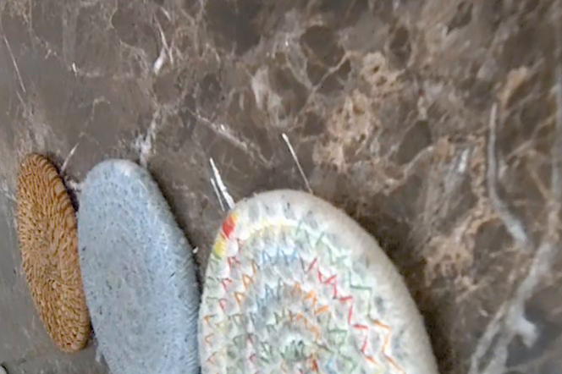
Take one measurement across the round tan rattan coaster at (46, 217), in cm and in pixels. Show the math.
Actual span ≈ 10.5 cm
Edges: (37, 154), (62, 348)
Span in pixels = √((62 - 37)² + (348 - 154)²) = 196 px
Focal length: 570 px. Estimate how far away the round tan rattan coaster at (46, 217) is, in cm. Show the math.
Depth = focal length × actual span / span in pixels = 570 × 10.5 / 196 = 30.5 cm
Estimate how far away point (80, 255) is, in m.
0.275
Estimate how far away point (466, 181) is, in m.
0.118
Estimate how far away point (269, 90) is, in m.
0.161
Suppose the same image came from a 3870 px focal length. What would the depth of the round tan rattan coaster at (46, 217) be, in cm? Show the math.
Depth = focal length × actual span / span in pixels = 3870 × 10.5 / 196 = 207.3 cm
